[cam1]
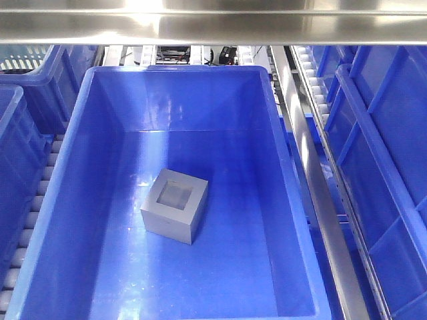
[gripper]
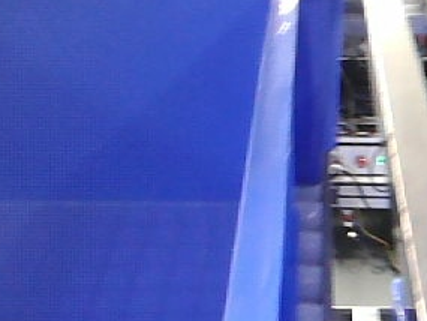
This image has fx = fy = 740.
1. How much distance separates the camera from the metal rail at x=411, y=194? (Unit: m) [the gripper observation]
0.478
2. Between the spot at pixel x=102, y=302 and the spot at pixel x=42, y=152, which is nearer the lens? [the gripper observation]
spot at pixel x=102, y=302
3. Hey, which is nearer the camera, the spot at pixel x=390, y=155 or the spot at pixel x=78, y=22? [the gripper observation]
spot at pixel x=78, y=22
